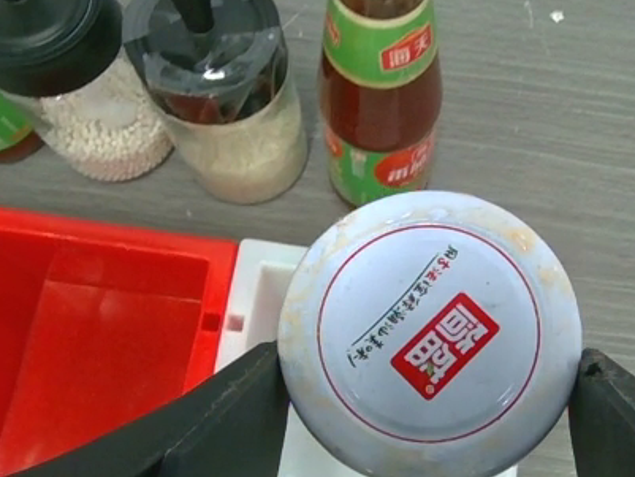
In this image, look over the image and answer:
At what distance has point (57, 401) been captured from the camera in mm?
348

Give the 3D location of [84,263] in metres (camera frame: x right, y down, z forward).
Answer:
(-0.100, 0.012, 0.323)

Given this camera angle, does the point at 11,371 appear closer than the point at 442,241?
No

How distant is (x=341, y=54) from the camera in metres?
0.247

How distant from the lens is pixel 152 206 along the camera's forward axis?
1.254ft

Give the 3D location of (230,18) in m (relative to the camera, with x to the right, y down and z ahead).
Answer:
(-0.033, -0.086, 0.285)

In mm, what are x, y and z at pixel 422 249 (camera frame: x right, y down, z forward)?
(21, 2, 137)

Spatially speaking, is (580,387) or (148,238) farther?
(148,238)

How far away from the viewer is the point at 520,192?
1.209 feet

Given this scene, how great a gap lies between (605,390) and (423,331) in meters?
0.037

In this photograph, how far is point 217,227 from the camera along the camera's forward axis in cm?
37.6

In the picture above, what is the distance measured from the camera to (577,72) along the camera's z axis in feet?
1.280

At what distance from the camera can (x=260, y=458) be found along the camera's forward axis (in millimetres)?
127

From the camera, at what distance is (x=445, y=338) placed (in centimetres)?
13.1

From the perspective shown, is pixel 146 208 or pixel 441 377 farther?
pixel 146 208

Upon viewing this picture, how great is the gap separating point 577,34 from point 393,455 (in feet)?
1.138

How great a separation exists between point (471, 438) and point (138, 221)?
0.285 meters

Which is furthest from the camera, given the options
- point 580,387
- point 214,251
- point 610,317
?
point 610,317

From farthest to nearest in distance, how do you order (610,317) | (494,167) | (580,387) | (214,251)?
1. (494,167)
2. (610,317)
3. (214,251)
4. (580,387)

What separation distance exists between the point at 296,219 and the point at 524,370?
0.254 metres

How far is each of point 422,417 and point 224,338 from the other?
0.512 feet

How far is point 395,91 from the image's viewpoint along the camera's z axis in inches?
10.03

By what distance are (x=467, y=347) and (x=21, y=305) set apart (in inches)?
10.76
